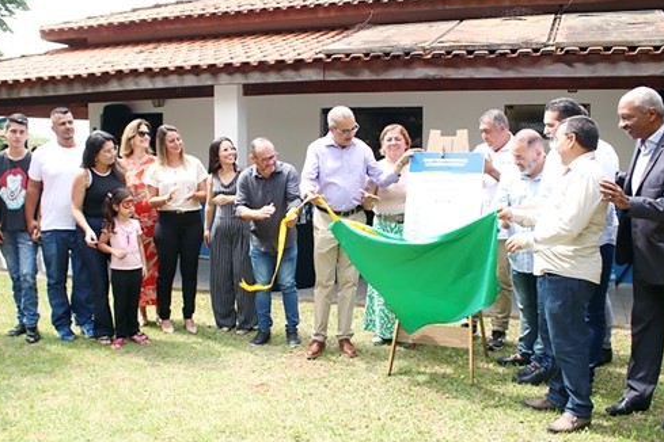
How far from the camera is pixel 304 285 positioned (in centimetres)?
816

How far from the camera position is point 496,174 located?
5.09m

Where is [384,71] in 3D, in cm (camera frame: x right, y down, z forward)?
(61, -172, 739)

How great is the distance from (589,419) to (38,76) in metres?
8.54

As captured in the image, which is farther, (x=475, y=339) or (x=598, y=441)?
(x=475, y=339)

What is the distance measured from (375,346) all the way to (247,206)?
5.35 feet

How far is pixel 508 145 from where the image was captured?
5202mm

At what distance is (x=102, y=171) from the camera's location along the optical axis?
545 cm

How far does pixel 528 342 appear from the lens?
4.84 metres

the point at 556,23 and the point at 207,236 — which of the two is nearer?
the point at 207,236

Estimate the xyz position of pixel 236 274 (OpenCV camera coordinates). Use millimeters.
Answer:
(-894, 505, 5977)

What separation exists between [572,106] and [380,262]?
64.4 inches

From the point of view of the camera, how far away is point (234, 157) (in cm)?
593

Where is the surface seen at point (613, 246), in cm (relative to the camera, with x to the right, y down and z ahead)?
(199, 18, 453)

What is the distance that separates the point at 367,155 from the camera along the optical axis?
5203 millimetres

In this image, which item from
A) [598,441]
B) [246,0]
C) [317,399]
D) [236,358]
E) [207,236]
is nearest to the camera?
[598,441]

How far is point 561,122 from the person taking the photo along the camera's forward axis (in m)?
4.04

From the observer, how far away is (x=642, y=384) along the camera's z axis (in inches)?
155

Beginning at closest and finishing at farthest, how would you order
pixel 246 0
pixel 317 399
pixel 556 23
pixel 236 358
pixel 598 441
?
pixel 598 441
pixel 317 399
pixel 236 358
pixel 556 23
pixel 246 0

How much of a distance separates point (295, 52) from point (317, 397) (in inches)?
204

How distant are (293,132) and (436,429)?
7.28 metres

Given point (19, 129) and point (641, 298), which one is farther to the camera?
point (19, 129)

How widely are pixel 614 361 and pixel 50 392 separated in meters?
4.25
